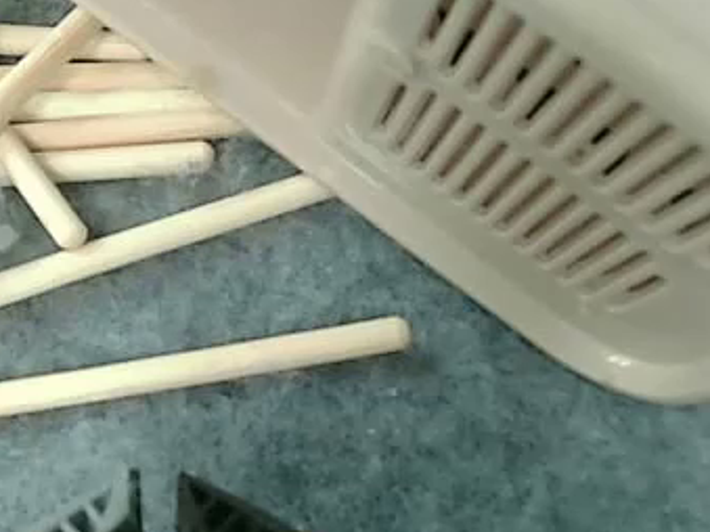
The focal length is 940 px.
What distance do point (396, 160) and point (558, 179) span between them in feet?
0.098

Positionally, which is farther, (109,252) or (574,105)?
(109,252)

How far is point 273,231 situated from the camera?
162 mm

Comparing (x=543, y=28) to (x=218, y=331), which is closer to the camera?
(x=543, y=28)

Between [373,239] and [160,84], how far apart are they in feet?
0.156

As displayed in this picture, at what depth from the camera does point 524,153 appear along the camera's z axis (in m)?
0.124

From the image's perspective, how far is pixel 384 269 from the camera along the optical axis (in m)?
0.161

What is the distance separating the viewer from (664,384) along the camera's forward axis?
14.7 centimetres

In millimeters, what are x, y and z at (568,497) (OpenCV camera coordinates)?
(33, 36, 150)

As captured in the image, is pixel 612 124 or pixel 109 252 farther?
pixel 109 252

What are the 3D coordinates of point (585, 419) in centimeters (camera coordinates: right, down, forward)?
(3.6, 2.5, 15.4)

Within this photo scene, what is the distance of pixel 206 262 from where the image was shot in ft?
0.522

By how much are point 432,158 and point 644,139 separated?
37 mm

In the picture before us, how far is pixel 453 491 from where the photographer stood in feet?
0.488

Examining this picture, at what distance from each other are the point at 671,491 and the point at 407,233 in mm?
57

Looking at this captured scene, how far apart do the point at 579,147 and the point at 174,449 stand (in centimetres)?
7.6

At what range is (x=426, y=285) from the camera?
16.0 centimetres

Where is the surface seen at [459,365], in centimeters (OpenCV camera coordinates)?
(1.7, 1.6, 15.6)

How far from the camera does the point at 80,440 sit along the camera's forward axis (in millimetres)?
147

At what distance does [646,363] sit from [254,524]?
0.069m

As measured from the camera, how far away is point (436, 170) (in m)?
0.142
